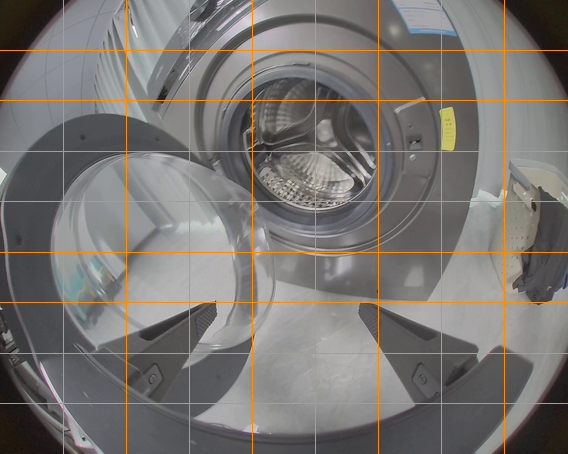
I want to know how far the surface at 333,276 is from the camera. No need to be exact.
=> 16 inches
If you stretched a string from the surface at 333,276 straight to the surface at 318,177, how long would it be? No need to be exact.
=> 13 inches
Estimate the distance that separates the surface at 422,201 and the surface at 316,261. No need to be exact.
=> 10 inches
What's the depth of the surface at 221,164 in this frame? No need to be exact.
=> 12 inches
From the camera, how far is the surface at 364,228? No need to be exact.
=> 9 inches
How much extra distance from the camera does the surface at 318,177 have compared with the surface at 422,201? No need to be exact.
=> 14 inches
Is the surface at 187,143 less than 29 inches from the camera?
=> yes
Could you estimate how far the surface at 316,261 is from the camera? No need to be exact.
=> 14 inches
